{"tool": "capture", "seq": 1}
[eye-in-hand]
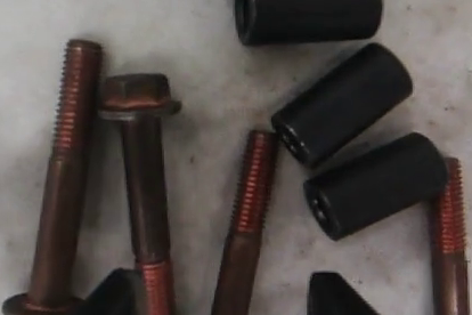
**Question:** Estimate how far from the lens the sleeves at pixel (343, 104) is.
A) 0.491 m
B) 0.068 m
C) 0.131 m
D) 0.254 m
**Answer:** C

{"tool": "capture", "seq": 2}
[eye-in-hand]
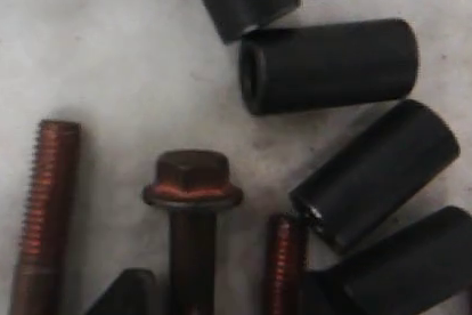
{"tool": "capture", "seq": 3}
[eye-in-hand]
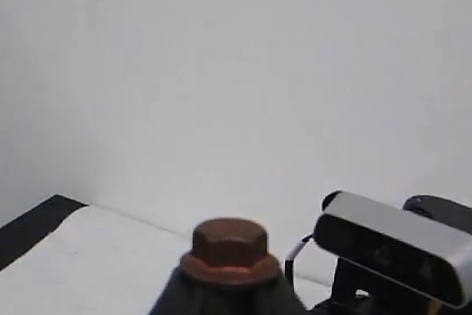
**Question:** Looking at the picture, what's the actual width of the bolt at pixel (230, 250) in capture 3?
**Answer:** 0.015 m

